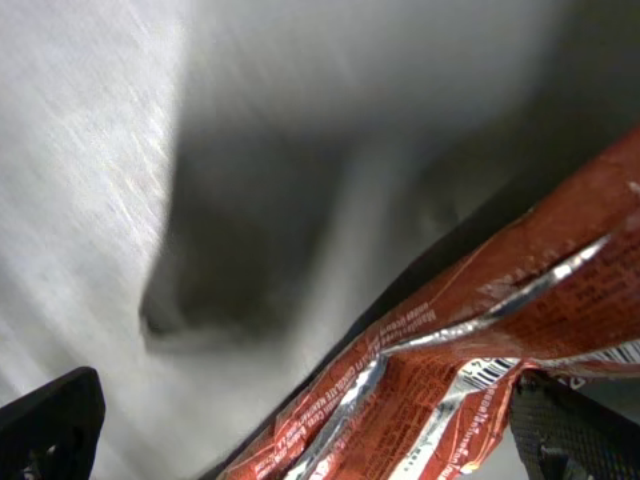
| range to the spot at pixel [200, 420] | 11.9 cm |
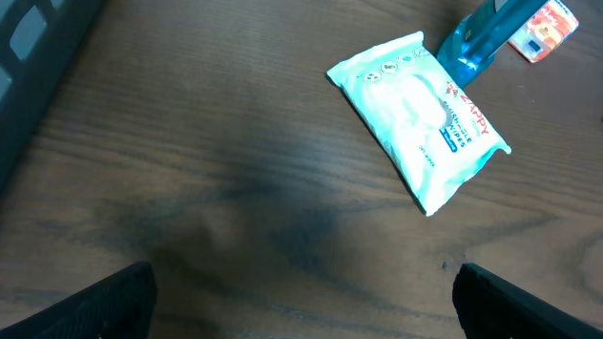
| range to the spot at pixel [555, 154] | 26.9 cm |
